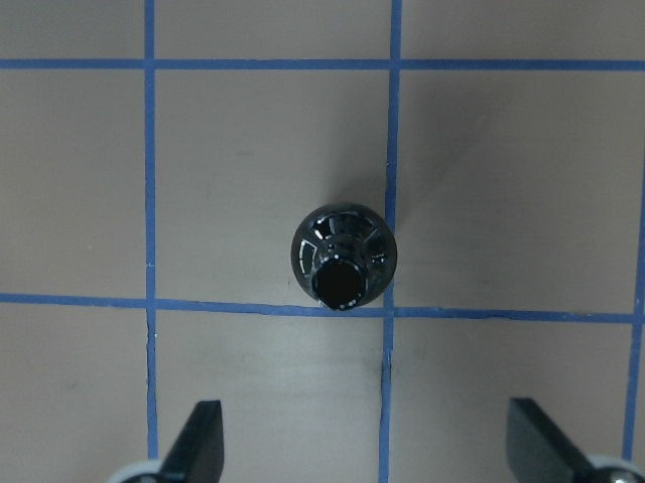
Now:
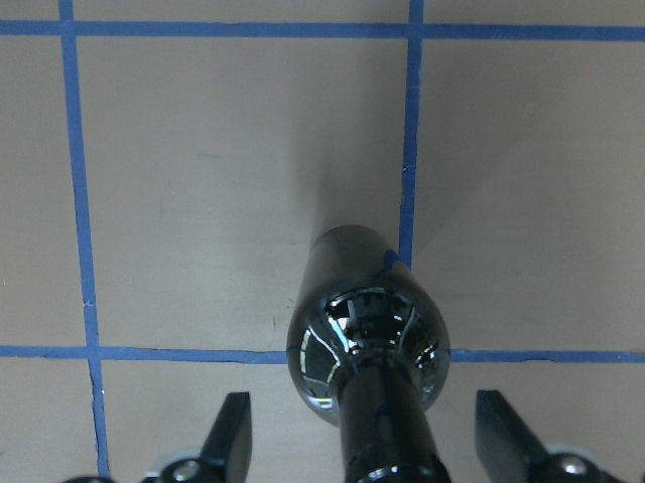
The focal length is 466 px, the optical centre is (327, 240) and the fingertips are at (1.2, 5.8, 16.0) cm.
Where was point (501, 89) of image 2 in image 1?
[459, 105]
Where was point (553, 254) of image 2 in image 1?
[505, 230]
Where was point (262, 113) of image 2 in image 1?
[283, 123]
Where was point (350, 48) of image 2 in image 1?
[348, 77]
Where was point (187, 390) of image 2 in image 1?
[220, 336]
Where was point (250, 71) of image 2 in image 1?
[275, 93]
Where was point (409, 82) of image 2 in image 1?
[391, 100]
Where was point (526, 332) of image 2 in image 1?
[487, 294]
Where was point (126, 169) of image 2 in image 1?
[184, 163]
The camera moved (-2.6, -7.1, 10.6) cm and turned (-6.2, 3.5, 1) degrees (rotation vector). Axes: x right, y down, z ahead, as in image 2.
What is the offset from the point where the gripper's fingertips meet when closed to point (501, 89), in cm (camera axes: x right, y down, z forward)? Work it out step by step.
Same point in image 1: (459, 105)
Lens distortion: small
With the camera's turn undone = (459, 105) rotated by (6.2, -3.5, -1) degrees = (430, 49)
Disparity in x = 430 - 501 = -71 px
Pixels from centre = 430 - 327 = 103 px
Depth = (focal length · move right - pixels from centre · move ahead) / disparity = (466 · (-2.6) - 103 · 10.6) / (-71) = (-1211.6 - 1091.8) / (-71) = -2303.4 / (-71) = 32.4 cm
Right of the camera = (x - centre x) · depth / focal length = (501 - 327) · 32.4 / 466 = 12.1 cm
Down from the camera = (y - centre y) · depth / focal length = (89 - 240) · 32.4 / 466 = -10.5 cm
Offset = (right, down, depth) - fingertips = (12.1, -10.5, 32.4) - (1.2, 5.8, 16.0) = (10.9, -16.3, 16.4) cm
Between the fingers? no
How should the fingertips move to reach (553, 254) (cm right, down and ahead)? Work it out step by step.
Same point in image 1: (505, 230)
Lens distortion: small
With the camera's turn undone = (505, 230) rotated by (6.2, -3.5, -1) degrees = (474, 177)
Disparity in x = 474 - 553 = -79 px
Pixels from centre = 474 - 327 = 147 px
Depth = (focal length · move right - pixels from centre · move ahead) / disparity = (466 · (-2.6) - 147 · 10.6) / (-79) = (-1211.6 - 1558.2) / (-79) = -2769.8 / (-79) = 35.1 cm
Right of the camera = (x - centre x) · depth / focal length = (553 - 327) · 35.1 / 466 = 17.0 cm
Down from the camera = (y - centre y) · depth / focal length = (254 - 240) · 35.1 / 466 = 1.1 cm
Offset = (right, down, depth) - fingertips = (17.0, 1.1, 35.1) - (1.2, 5.8, 16.0) = (15.8, -4.7, 19.1) cm
Between the fingers? no
